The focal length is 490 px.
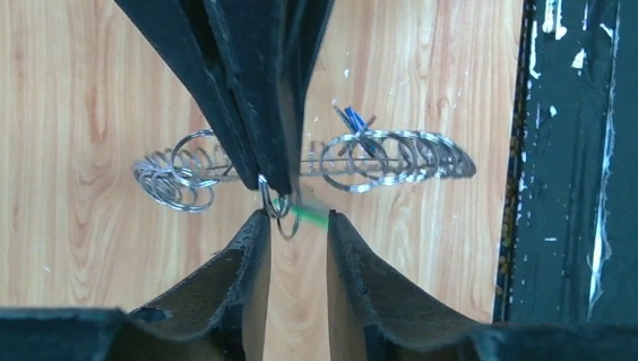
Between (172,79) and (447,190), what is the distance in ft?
0.84

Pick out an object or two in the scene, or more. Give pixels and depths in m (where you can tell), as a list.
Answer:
- green key [309, 216]
- blue key [355, 119]
- black base rail [596, 114]: 0.394 m
- keyring [399, 161]

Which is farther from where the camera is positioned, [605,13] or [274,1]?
[605,13]

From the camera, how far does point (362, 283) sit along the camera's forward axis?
0.09m

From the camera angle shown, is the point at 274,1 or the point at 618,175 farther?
the point at 618,175

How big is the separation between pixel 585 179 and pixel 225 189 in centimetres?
30.1

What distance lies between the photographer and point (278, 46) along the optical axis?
10.2 centimetres

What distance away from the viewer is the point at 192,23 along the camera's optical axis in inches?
3.90

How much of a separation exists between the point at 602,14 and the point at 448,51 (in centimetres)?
12.1

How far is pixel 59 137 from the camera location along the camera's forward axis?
445 millimetres

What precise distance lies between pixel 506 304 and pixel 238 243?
0.36 meters

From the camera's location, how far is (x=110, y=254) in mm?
452

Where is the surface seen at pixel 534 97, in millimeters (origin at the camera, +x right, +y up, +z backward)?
(175, 67, -399)

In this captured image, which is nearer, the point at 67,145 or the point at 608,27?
the point at 608,27

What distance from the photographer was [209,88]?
0.365ft

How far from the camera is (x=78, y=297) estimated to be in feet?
1.51

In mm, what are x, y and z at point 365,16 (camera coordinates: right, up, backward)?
(39, 137, -405)

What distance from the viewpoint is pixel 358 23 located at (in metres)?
0.41
